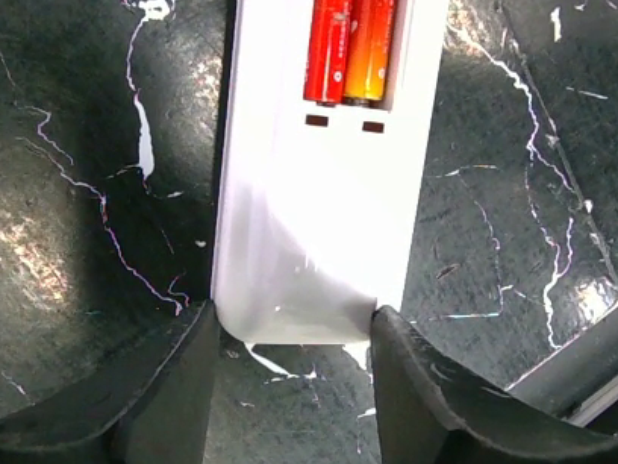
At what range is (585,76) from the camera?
0.172 meters

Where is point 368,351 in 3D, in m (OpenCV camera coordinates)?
(0.017, 0.034, 0.170)

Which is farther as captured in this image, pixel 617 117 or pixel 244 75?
pixel 617 117

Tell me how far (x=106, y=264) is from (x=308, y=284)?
0.164 ft

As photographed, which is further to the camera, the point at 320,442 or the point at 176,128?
the point at 320,442

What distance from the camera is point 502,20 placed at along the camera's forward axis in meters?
0.162

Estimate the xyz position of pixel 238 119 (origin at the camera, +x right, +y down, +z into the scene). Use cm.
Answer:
(-1.6, -2.6, 13.4)

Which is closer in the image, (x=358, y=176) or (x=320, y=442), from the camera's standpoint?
(x=358, y=176)

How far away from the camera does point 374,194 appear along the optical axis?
0.468ft

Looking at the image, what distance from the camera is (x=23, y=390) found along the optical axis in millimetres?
146

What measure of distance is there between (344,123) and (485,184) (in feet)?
0.181

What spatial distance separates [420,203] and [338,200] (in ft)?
0.113

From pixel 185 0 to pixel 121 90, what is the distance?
2.6 centimetres

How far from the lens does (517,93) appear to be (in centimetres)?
16.7

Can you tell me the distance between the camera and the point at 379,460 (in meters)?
0.179

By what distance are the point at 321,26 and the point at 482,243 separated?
0.081 metres

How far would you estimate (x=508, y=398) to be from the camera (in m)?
0.090

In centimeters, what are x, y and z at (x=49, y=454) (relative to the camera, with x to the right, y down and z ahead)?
(-2.2, 1.9, 4.9)

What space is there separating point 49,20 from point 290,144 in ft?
0.199

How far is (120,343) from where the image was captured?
15.0 cm

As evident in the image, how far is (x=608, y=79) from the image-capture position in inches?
6.87
